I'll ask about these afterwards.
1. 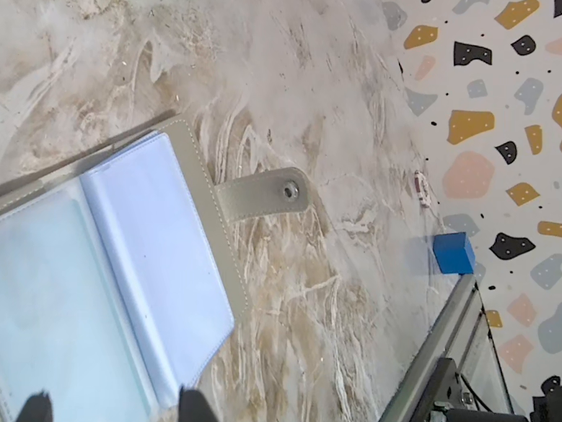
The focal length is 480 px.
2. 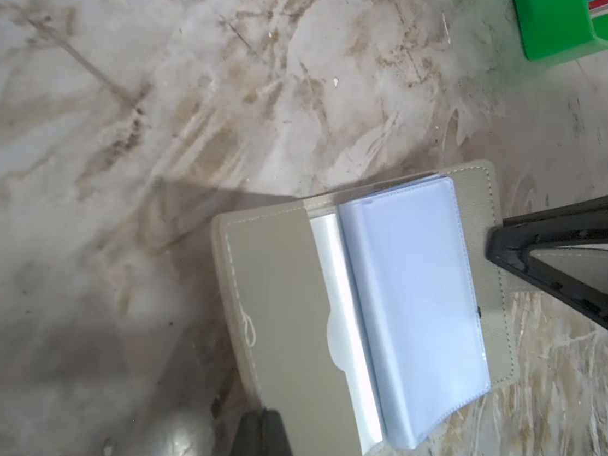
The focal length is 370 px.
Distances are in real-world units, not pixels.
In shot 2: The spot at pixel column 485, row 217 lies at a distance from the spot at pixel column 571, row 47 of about 17.5 centimeters.
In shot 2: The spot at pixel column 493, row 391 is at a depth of 21.9 centimeters.
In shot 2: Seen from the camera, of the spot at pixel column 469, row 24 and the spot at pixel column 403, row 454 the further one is the spot at pixel column 469, row 24.
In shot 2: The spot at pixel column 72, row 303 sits 9.3 centimeters from the camera.
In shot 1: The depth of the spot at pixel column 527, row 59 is 70.1 centimeters.
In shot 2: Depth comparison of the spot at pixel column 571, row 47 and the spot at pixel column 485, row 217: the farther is the spot at pixel column 571, row 47.
